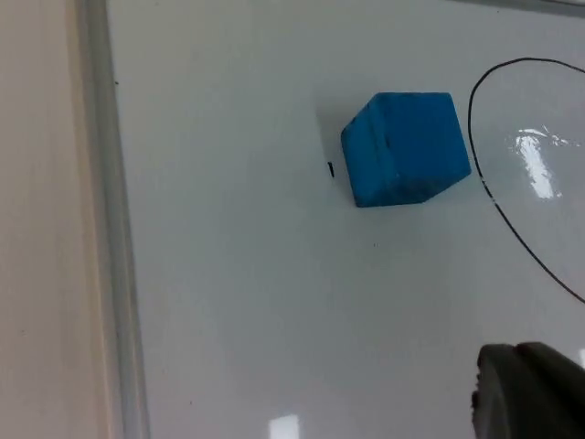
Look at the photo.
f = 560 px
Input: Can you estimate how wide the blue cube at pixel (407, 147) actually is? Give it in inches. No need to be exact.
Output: around 3 inches
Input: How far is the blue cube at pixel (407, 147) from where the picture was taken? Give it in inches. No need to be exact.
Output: around 12 inches
